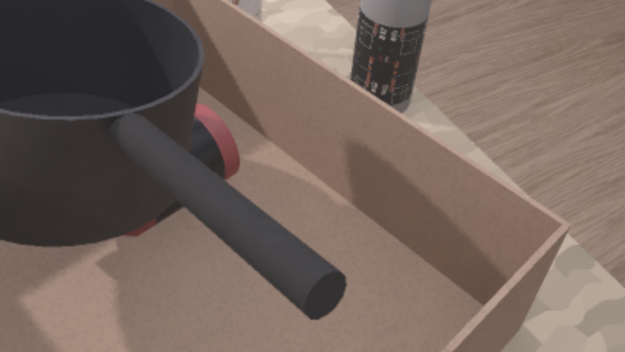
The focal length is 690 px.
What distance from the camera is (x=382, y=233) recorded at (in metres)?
0.56

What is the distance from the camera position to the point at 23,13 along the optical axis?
479mm

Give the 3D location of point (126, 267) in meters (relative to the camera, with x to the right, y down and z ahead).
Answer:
(-0.139, 0.067, 0.522)

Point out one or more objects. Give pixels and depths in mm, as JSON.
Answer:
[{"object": "pot", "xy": [81, 156], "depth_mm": 378}, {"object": "bottle", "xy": [393, 20], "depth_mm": 579}]

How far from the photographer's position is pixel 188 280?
51.7cm

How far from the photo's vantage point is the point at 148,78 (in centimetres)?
51.6

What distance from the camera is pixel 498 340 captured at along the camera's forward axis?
462 mm

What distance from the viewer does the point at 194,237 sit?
1.786 feet

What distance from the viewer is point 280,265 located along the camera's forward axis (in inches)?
10.93

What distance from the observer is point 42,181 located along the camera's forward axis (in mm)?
382

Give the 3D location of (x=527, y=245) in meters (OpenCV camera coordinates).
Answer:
(0.140, 0.045, 0.454)
